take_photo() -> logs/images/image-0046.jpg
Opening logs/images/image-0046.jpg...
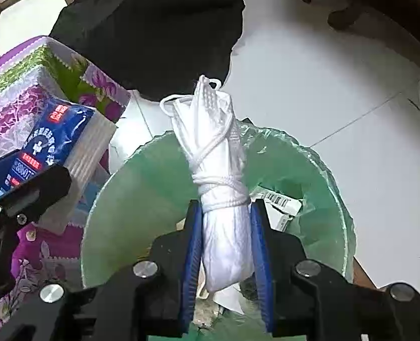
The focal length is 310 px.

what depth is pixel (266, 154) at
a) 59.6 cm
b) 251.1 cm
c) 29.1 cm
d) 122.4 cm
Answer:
c
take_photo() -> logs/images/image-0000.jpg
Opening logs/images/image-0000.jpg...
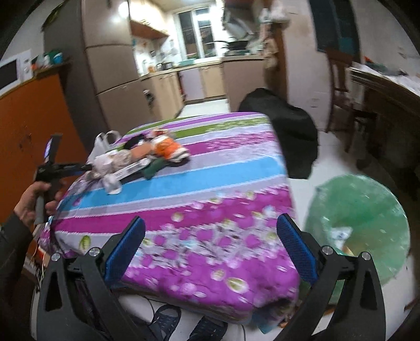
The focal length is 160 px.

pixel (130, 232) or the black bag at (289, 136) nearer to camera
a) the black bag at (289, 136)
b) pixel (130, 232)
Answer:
b
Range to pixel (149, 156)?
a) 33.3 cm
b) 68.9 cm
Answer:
a
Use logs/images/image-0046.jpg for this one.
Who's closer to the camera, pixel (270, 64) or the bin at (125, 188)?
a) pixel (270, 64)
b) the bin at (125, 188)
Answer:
b
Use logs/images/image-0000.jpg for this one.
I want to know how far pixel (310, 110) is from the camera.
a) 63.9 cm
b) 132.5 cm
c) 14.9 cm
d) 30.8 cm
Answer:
b
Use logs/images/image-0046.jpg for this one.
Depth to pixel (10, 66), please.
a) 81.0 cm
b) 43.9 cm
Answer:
b
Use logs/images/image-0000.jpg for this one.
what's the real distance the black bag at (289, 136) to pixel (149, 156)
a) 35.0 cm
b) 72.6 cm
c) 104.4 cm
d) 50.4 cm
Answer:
c
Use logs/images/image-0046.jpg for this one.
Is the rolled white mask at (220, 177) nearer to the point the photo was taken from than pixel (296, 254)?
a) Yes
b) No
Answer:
b
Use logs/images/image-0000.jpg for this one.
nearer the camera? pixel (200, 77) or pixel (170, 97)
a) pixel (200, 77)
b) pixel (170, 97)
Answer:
b
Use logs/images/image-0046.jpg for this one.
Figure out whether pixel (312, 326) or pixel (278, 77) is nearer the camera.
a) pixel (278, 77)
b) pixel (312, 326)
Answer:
b
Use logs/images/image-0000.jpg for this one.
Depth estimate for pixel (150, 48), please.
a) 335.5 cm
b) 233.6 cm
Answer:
b
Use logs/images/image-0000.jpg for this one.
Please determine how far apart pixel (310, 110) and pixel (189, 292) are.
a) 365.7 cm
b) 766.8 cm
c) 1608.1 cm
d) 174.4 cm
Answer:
d
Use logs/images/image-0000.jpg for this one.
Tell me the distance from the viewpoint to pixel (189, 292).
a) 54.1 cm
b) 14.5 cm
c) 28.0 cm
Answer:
b
